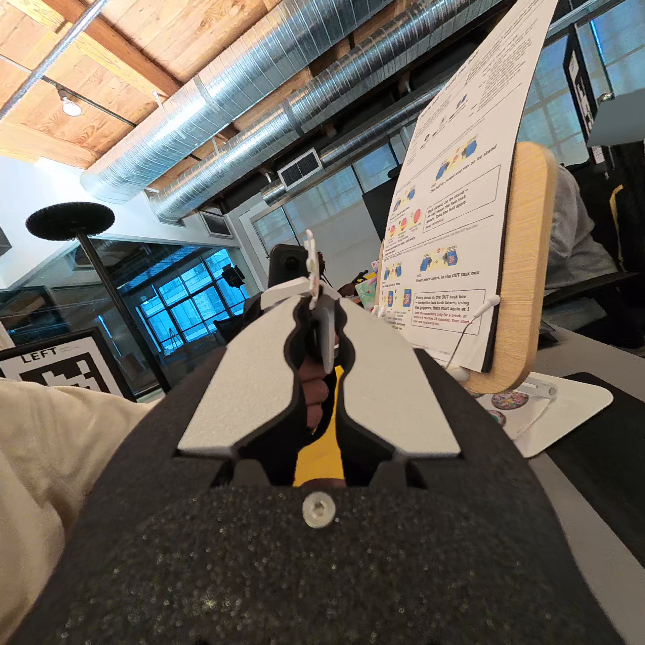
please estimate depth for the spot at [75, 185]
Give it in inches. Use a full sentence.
The distance between the lens and the spot at [75, 185] is 107.6 in.
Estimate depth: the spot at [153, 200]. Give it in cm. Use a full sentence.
In this image, the depth of the spot at [153, 200] is roughly 351.3 cm.
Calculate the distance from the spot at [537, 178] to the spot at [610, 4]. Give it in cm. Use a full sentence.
The straight-line distance between the spot at [537, 178] and the spot at [610, 4] is 645.5 cm.
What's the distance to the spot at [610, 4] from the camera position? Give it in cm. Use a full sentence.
Looking through the camera, the spot at [610, 4] is about 360.1 cm away.
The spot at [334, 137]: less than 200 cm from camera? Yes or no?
No
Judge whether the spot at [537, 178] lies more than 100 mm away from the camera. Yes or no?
Yes
